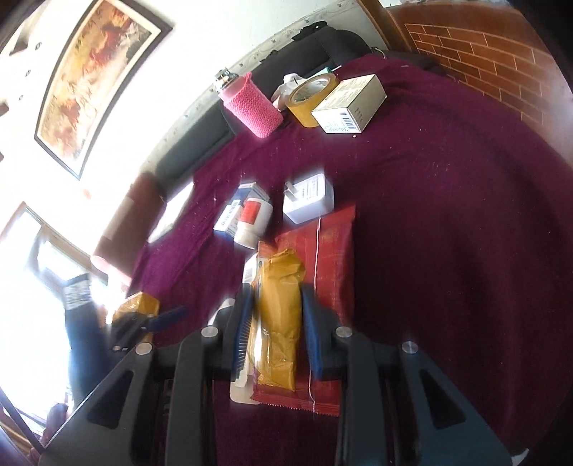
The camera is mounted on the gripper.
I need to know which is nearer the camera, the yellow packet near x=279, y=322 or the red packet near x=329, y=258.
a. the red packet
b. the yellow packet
b
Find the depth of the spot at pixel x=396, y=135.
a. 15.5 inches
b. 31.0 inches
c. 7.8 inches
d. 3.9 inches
c
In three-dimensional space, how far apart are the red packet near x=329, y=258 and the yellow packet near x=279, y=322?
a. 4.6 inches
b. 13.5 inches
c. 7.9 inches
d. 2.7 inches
d
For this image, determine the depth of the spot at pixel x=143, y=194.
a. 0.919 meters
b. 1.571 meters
b
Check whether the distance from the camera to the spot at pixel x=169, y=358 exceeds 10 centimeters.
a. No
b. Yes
a
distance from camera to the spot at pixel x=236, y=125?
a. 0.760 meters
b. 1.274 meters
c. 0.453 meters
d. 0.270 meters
b
